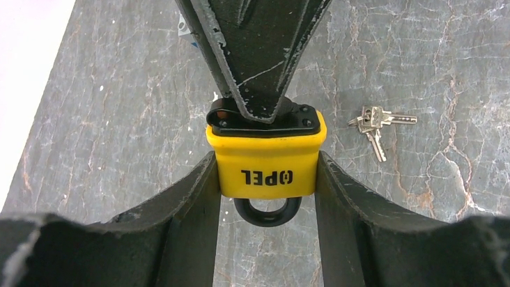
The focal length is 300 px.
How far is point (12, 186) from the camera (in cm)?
48.3
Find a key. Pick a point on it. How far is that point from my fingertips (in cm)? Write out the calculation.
Where the fingertips would meet: pixel (268, 158), depth ≈ 14.9 cm
Key: pixel (373, 135), depth ≈ 23.8 cm
Ahead = object depth − fingertip depth = 23.8 − 14.9 = 8.9 cm
Right of the fingertips ≈ 8.2 cm
Down from the fingertips ≈ -0.7 cm
Distance = √(ahead² + right² + down²) = √(8.9² + 8.2² + (-0.7)²) = 12.1 cm
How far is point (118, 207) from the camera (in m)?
0.361
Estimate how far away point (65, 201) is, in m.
0.412
